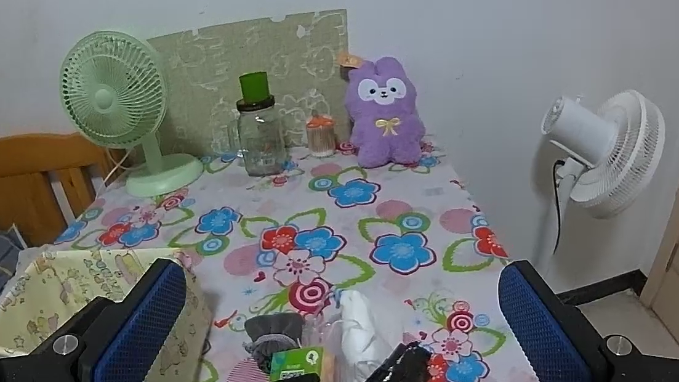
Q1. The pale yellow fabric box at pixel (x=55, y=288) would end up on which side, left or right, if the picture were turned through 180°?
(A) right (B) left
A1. A

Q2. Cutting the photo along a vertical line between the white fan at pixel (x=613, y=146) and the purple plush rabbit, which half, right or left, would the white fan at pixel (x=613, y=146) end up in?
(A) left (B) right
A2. B

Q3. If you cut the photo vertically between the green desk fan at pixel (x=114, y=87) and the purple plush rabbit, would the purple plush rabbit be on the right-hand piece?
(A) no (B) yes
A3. B

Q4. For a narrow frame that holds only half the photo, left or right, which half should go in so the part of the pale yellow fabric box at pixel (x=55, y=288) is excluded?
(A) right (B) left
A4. A

